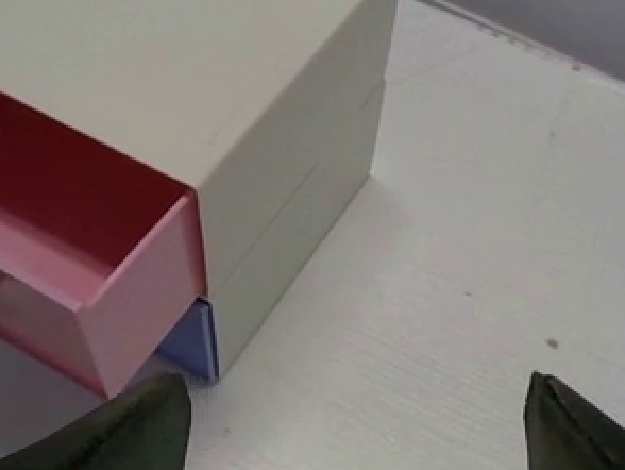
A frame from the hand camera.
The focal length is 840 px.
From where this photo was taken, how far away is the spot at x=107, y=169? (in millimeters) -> 380 millimeters
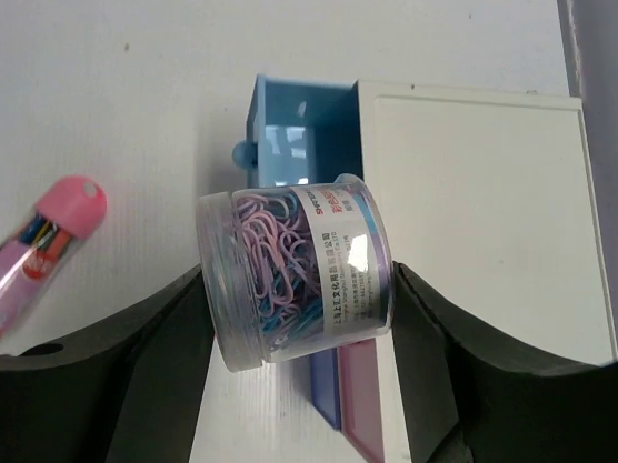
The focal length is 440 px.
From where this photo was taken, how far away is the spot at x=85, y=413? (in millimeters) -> 64 millimeters
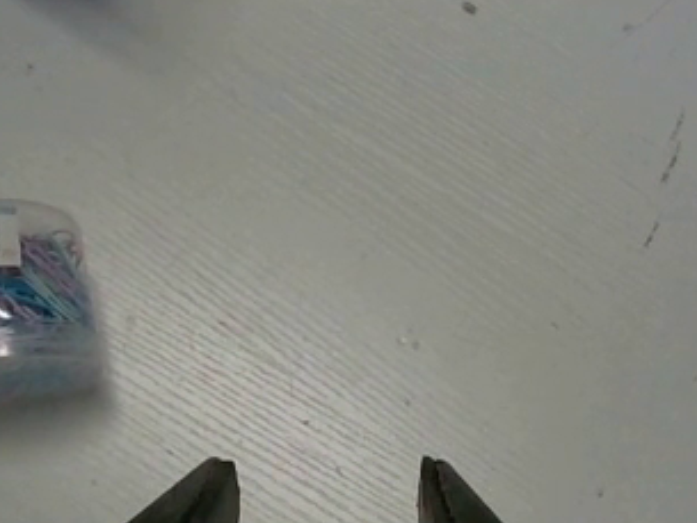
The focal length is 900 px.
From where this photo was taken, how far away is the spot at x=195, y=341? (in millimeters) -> 336 millimeters
